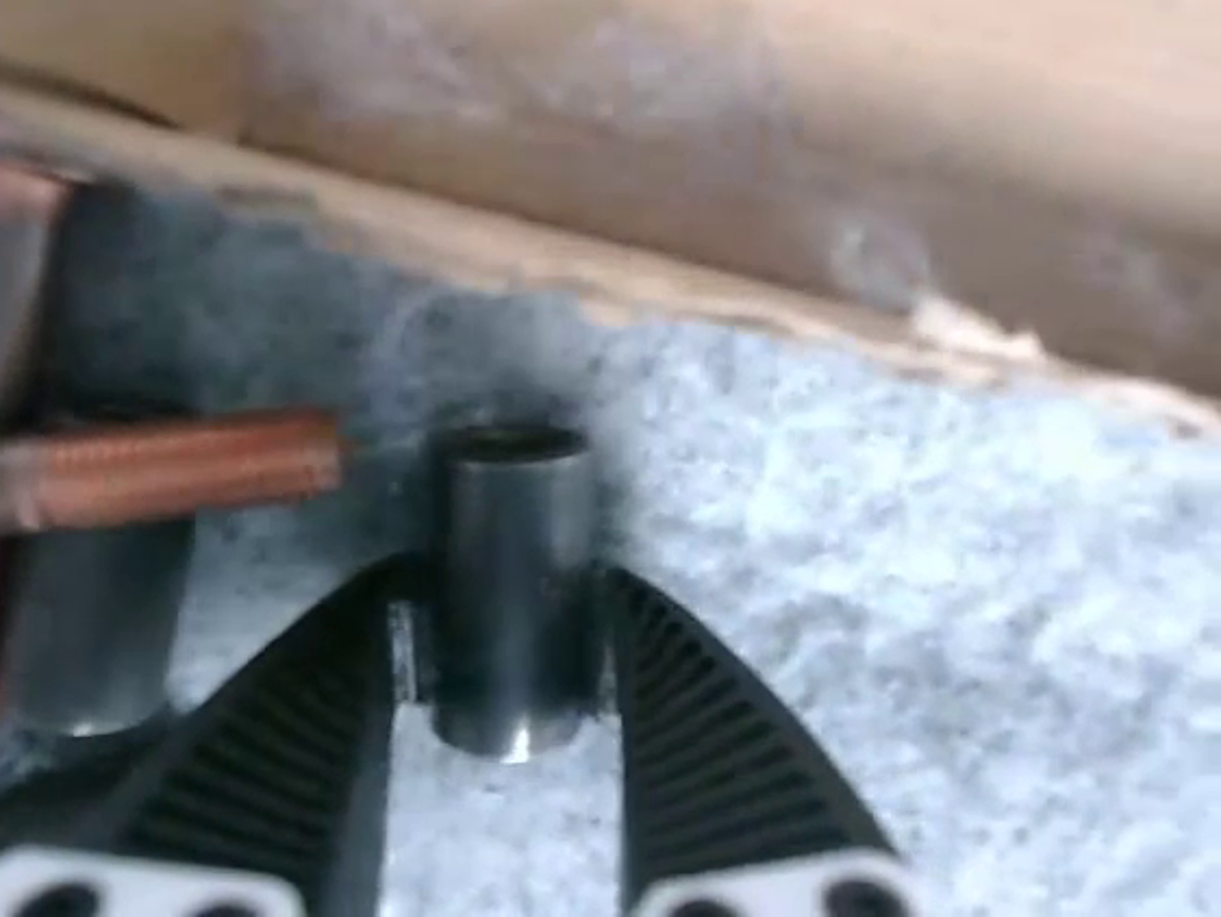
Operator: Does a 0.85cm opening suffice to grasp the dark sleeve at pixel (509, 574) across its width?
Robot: No
